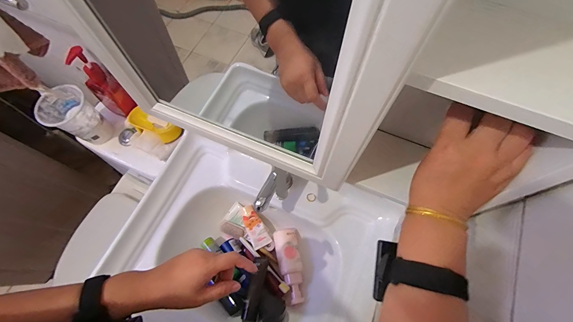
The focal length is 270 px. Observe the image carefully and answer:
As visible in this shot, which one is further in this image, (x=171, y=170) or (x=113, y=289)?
(x=171, y=170)

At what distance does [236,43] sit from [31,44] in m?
1.70

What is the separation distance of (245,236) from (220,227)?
8.6 centimetres

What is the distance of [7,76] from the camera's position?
40.3 cm

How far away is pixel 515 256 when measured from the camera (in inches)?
10.80

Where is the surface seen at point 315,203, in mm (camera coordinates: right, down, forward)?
(75, 110, 702)

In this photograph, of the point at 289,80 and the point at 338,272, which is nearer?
the point at 289,80

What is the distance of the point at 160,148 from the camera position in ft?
2.50

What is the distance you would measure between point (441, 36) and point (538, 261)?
0.23 meters

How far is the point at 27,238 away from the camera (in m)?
1.04

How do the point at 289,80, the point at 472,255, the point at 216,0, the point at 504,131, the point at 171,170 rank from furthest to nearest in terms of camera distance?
the point at 216,0
the point at 171,170
the point at 289,80
the point at 472,255
the point at 504,131

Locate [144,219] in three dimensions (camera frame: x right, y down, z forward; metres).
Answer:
(-0.360, 0.148, 0.690)

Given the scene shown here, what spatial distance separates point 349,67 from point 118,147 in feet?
2.69

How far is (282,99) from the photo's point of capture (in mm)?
848

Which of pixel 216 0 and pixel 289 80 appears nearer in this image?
pixel 289 80

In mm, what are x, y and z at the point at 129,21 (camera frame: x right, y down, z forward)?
(-662, -592, 1150)

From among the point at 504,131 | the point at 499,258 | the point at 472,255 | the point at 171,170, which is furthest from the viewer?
the point at 171,170

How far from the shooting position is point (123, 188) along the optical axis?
110.9cm

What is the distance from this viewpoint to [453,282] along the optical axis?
24.8 cm

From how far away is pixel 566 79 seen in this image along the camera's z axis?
0.20 meters

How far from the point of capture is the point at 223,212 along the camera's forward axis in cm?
78.8

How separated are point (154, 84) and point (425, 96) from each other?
137.7 centimetres

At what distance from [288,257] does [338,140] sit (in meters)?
0.51
